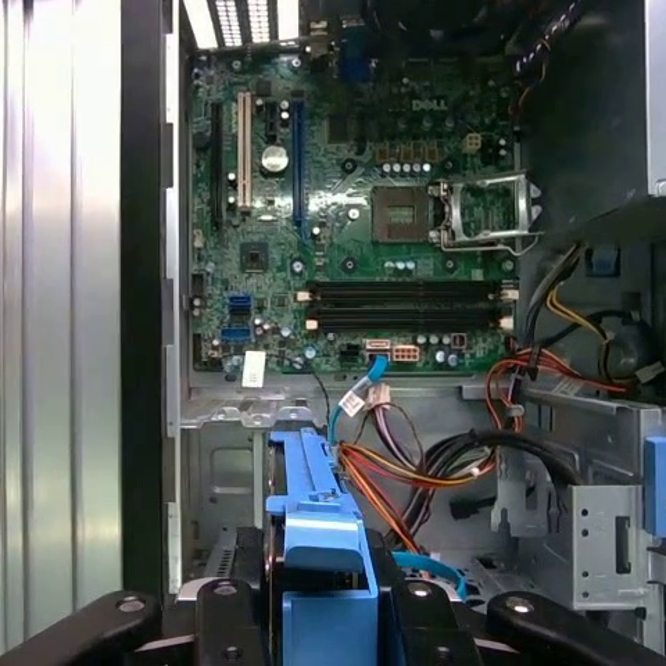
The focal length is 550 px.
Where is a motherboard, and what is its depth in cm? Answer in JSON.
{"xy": [351, 207], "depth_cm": 41.5}
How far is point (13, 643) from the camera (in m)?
0.44
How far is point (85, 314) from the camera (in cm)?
43.9
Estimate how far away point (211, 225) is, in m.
0.42
